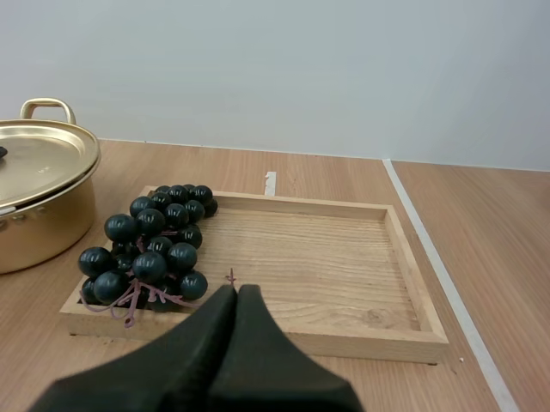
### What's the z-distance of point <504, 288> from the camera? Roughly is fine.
29 centimeters

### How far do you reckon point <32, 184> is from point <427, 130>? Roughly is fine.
45 centimeters

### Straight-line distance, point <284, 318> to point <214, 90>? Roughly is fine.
32 centimeters

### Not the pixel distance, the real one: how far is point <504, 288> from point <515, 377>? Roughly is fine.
9 centimeters

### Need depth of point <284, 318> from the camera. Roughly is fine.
25 centimeters

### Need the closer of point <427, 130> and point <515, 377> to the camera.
point <515, 377>

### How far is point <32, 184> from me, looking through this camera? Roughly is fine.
25 centimeters

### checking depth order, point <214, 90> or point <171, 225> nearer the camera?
point <171, 225>

